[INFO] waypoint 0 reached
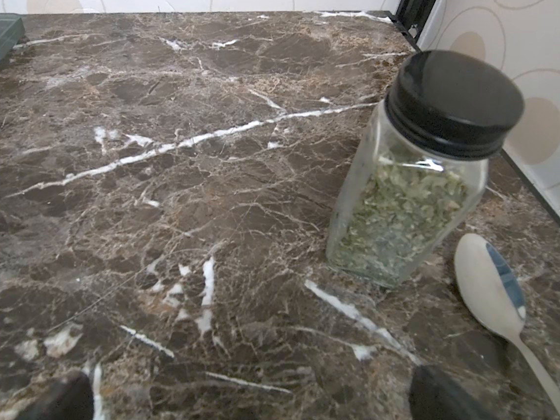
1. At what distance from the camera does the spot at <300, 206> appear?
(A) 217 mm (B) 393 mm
A
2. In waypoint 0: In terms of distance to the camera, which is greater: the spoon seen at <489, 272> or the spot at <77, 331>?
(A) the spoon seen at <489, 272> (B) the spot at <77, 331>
A
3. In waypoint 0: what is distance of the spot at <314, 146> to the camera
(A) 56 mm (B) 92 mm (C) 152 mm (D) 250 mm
D
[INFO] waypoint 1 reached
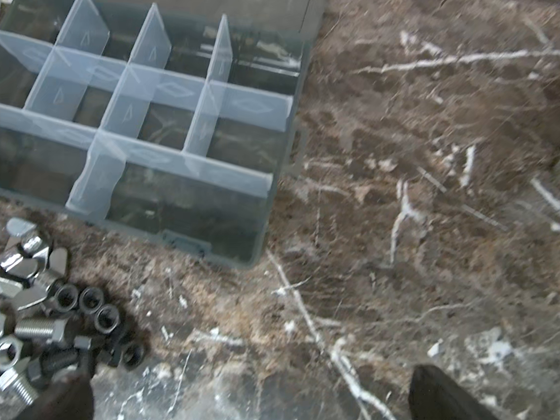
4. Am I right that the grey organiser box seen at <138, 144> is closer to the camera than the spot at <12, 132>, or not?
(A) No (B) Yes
B
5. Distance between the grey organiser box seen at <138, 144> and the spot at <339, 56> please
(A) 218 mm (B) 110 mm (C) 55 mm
A
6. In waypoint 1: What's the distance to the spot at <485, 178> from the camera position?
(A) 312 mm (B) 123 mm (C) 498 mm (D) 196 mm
A
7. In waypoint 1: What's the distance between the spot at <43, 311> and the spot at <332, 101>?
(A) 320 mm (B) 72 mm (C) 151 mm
A
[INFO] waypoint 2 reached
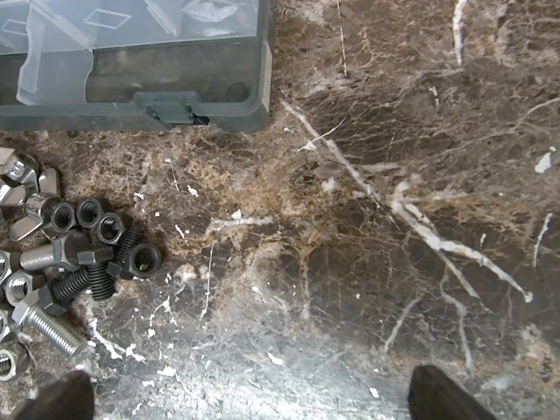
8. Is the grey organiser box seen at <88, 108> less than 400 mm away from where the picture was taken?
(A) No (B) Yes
B
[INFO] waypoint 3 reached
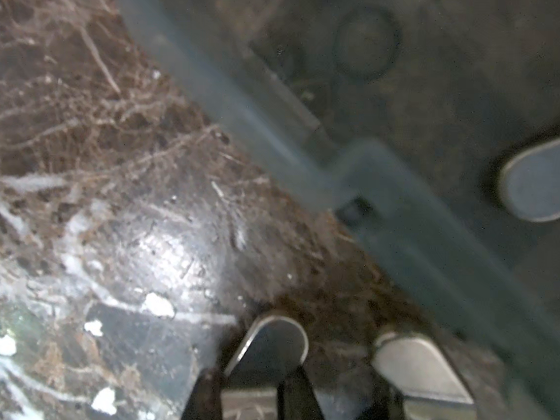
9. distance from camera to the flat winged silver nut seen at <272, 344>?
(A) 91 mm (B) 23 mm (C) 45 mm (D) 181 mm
A
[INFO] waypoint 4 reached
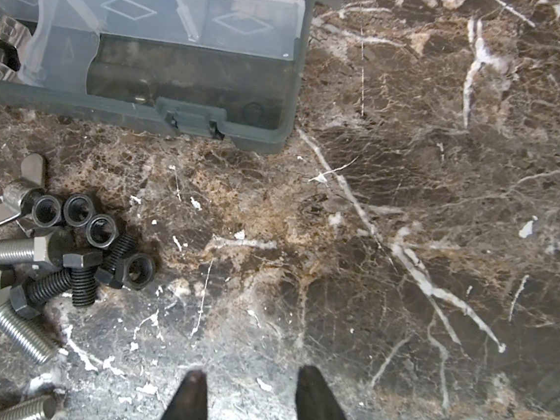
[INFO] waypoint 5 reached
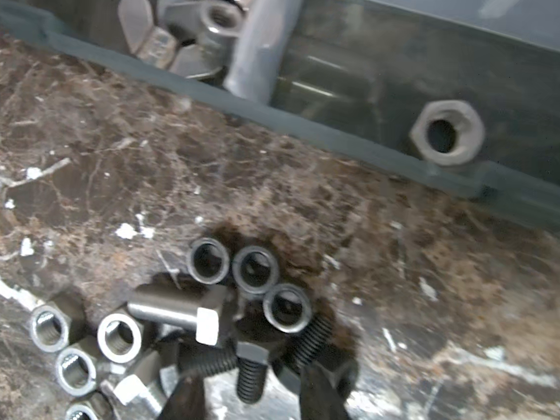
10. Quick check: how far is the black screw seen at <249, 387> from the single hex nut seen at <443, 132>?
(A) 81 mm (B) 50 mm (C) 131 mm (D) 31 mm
C
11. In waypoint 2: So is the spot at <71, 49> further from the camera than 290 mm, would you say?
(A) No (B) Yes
A
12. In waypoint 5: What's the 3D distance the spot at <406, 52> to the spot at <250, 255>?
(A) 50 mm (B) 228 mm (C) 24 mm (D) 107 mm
D
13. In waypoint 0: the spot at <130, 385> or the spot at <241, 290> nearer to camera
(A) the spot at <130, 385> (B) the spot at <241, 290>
A
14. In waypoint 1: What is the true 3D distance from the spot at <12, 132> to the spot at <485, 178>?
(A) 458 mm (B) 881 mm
A
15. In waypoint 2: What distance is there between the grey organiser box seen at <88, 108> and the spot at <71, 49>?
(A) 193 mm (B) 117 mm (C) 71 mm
C
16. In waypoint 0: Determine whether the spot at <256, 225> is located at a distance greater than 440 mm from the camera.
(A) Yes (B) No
B
